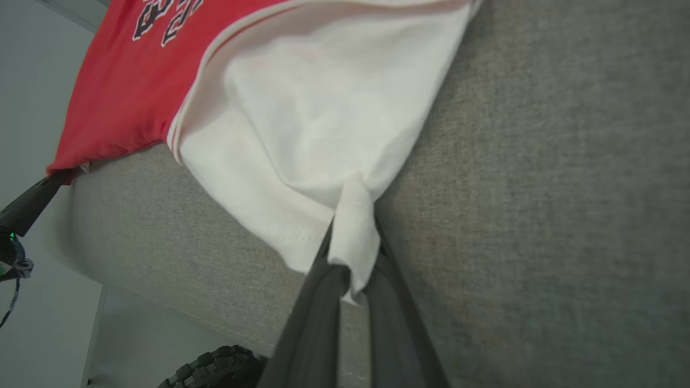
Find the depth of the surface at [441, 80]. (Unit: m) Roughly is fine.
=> approx. 0.08 m
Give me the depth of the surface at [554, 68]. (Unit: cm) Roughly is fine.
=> approx. 7 cm
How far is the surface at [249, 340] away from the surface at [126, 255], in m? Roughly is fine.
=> approx. 0.16 m
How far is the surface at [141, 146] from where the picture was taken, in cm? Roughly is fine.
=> approx. 20 cm
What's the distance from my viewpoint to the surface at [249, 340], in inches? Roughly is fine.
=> approx. 5 in
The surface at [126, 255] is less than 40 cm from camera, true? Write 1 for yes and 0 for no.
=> 1
